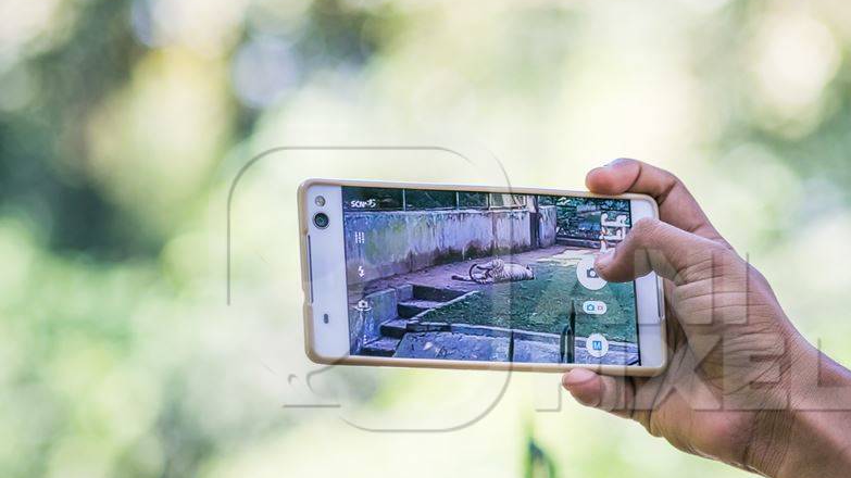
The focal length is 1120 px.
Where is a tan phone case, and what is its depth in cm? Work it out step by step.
Location: (454, 362)
Endpoints: (304, 255), (664, 328)
Span in pixels = sqrt((664 - 304)**2 + (328 - 255)**2) = 367 px
Actual span ~ 16.6 cm
Distance from the camera = focal length * actual span / span in pixels = 1120 * 16.6 / 367 = 50.7 cm
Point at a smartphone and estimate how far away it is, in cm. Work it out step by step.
Location: (474, 279)
Endpoints: (304, 260), (661, 300)
Span in pixels = sqrt((661 - 304)**2 + (300 - 260)**2) = 359 px
Actual span ~ 16.5 cm
Distance from the camera = focal length * actual span / span in pixels = 1120 * 16.5 / 359 = 51.5 cm
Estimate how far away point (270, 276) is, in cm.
67.9
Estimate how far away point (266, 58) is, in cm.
72.3
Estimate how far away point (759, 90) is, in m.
0.72
